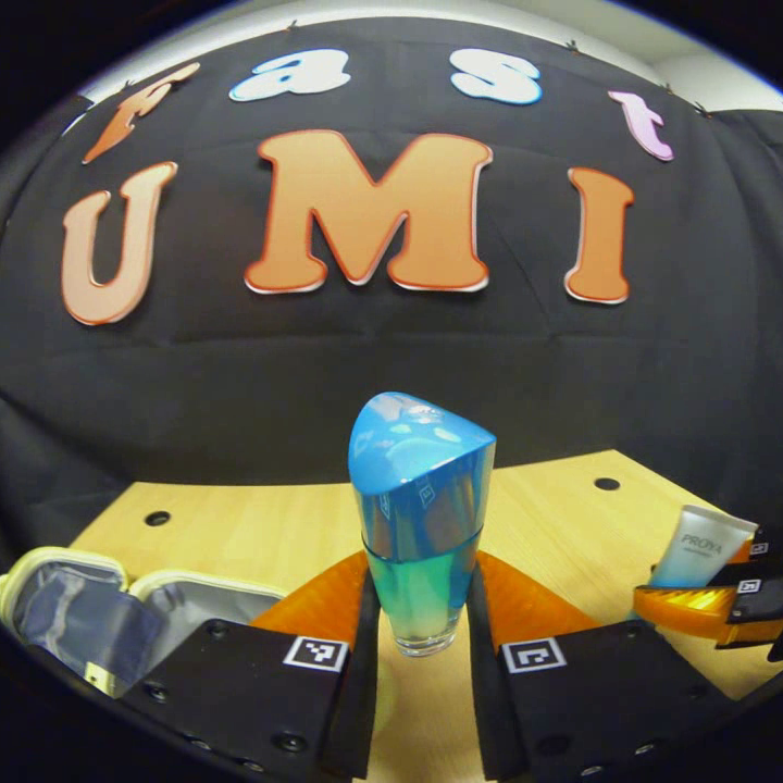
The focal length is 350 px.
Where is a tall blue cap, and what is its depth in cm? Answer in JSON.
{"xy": [420, 449], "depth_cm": 8.3}
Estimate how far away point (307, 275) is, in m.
0.49
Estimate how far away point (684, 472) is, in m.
0.85
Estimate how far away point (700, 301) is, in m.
0.69
